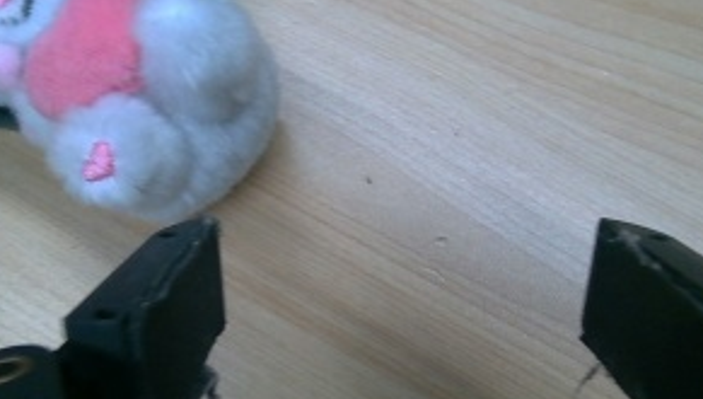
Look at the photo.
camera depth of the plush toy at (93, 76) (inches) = 4.1
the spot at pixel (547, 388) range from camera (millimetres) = 129
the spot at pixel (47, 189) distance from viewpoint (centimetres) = 14.9
